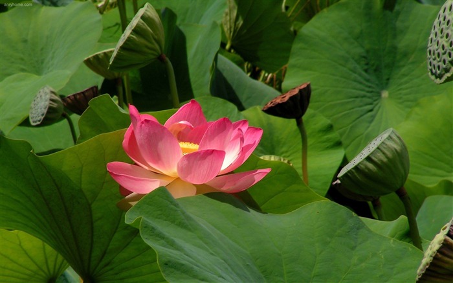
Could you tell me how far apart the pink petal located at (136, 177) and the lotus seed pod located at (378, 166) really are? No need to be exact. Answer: 0.3 metres
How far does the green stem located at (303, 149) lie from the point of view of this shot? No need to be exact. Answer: 1.5 metres
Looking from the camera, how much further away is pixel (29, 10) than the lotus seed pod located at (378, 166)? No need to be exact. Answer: 0.8 metres
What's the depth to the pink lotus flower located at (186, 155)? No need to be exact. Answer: 1.1 metres
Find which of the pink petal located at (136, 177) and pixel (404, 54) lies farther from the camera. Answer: Pixel (404, 54)
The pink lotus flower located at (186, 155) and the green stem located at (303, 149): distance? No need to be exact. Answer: 0.5 metres
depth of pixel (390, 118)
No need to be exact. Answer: 1.8 metres
